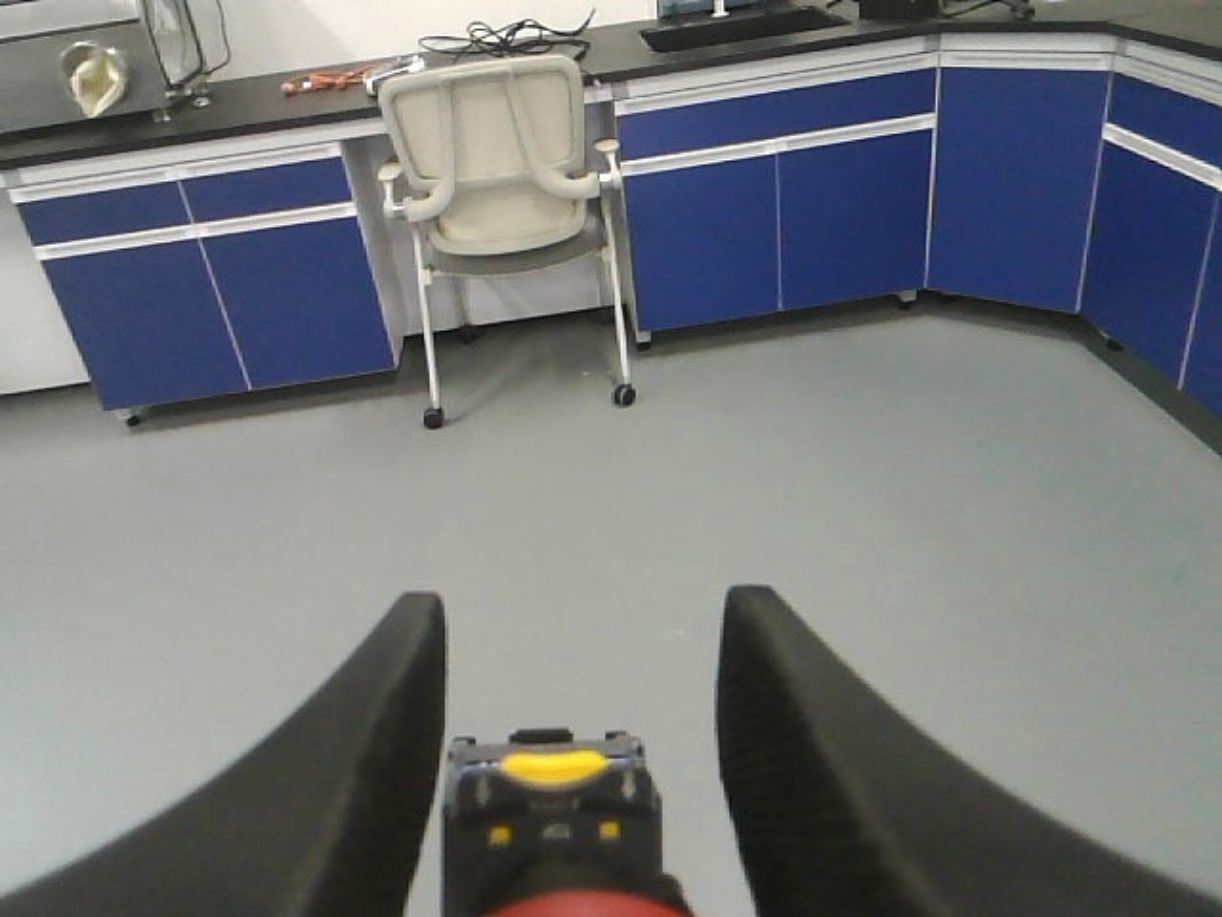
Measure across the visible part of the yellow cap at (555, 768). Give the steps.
Real span ≈ 1.4 cm
Edge pixels: (505, 771), (608, 765)
Apparent span = √((608 - 505)² + (771 - 765)²) = 103 px
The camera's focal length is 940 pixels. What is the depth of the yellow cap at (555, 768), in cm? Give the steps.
Distance from the camera = focal length × real span / apparent span = 940 × 1.4 / 103 = 12.8 cm
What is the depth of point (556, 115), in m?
2.04
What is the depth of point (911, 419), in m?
2.13
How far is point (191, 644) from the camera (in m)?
1.78
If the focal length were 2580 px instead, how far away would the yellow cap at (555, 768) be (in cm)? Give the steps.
Distance from the camera = focal length × real span / apparent span = 2580 × 1.4 / 103 = 35.1 cm
